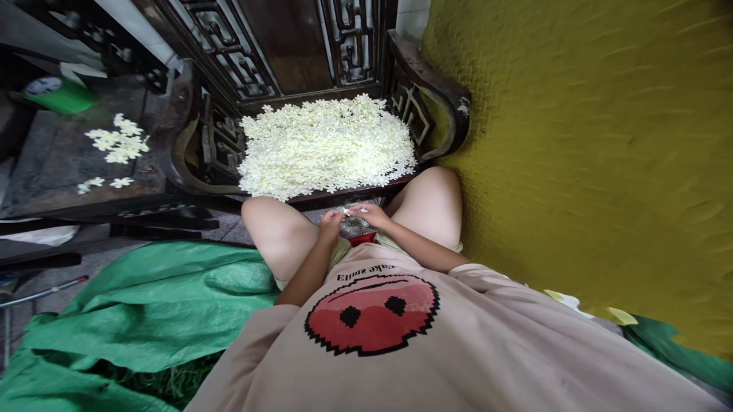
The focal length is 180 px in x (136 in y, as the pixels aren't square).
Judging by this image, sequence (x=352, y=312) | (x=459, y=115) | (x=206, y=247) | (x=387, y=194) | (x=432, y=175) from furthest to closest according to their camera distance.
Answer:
(x=387, y=194) > (x=206, y=247) > (x=432, y=175) > (x=459, y=115) > (x=352, y=312)

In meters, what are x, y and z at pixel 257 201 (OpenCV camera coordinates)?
(-0.252, -0.016, 0.437)

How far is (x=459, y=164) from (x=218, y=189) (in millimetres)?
613

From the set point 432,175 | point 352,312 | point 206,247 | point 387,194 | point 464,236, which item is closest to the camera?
point 352,312

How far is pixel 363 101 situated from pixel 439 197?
566 mm

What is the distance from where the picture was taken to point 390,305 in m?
0.217

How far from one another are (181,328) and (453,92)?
99.4cm

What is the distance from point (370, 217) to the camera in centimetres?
42.3

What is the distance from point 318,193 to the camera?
574 millimetres

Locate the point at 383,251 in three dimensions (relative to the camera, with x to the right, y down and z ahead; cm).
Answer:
(4.8, 12.8, 39.0)

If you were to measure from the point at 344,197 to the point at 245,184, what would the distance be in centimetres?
44.1

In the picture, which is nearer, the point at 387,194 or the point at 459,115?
the point at 459,115

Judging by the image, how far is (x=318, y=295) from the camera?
29.8 centimetres

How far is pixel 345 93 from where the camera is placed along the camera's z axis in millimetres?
657

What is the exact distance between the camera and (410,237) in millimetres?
380

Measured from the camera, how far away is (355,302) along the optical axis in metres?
0.245

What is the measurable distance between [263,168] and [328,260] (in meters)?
0.374

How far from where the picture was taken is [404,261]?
37.1 centimetres

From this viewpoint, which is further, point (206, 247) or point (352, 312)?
point (206, 247)

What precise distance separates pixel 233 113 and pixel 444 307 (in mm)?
892

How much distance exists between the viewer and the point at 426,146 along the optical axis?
557 millimetres

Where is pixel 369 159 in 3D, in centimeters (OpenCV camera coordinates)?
(2.5, -18.6, 53.5)
